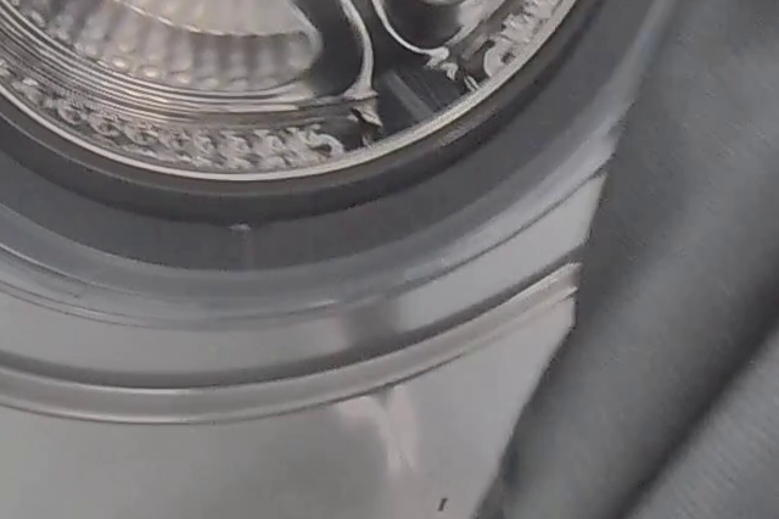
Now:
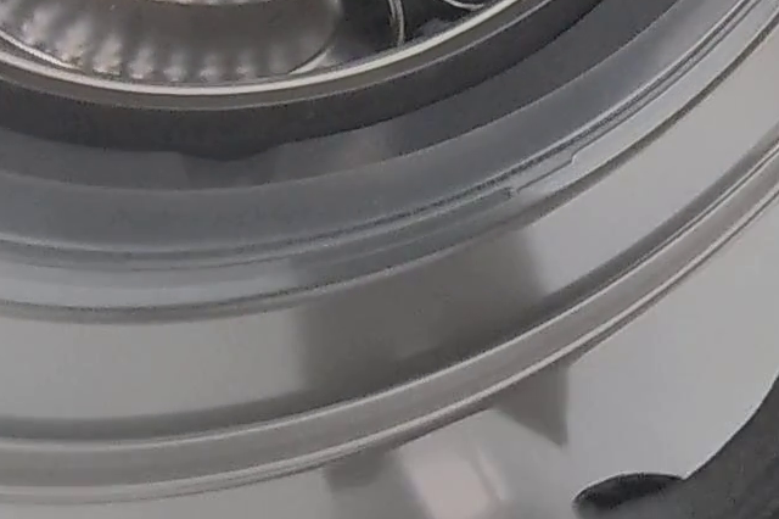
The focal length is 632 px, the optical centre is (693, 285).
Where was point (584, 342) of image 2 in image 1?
[459, 353]
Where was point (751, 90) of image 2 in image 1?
[569, 220]
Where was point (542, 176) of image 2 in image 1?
[423, 269]
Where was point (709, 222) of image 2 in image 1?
[538, 294]
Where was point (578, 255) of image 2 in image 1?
[446, 310]
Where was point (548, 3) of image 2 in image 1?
[451, 134]
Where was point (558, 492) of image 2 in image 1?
[428, 449]
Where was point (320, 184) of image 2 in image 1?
[294, 268]
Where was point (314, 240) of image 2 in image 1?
[288, 297]
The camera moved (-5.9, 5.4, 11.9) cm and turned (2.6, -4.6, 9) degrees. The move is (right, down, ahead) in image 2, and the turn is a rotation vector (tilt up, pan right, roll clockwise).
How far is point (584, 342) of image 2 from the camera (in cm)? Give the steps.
In image 1: (459, 353)
Lens distortion: too large to triangulate
Depth by eye ≈ 22.0 cm
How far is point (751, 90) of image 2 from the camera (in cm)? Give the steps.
In image 1: (569, 220)
Lens distortion: small
With the camera's turn undone = (569, 220) rotated by (-2.6, 4.6, -9) degrees = (615, 265)
Parallax in y = 265 − 90 = 175 px
Pixels from centre = 265 − 285 = -20 px
Depth = (focal length × move down − pixels from centre × move ahead) / parallax = (632 × 5.4 − (-20) × 11.9) / 175 = (3412.8 − (-238)) / 175 = 3650.8 / 175 = 20.9 cm
